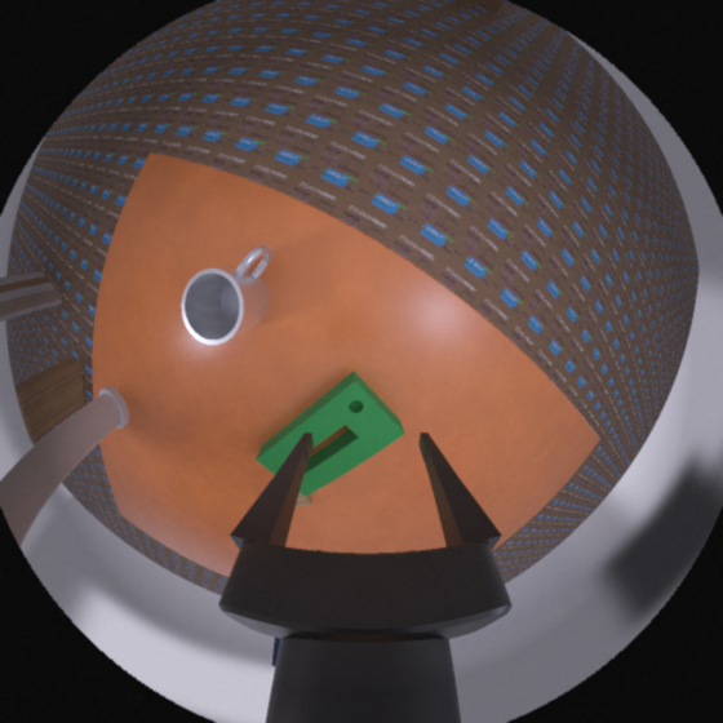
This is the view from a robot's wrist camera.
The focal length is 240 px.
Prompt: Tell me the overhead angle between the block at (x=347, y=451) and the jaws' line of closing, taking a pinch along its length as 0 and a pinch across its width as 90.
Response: 40 deg

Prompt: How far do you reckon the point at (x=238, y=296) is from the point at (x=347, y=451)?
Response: 23 cm

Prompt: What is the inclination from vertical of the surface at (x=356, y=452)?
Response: 90 deg

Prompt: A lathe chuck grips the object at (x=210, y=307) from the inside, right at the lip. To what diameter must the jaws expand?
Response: 7 cm

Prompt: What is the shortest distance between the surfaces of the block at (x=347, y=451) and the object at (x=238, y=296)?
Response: 13 cm

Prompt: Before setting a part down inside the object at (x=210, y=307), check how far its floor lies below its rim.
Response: 8 cm

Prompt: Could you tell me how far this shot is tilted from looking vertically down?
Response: 19 deg

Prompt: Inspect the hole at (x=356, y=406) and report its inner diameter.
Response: 2 cm

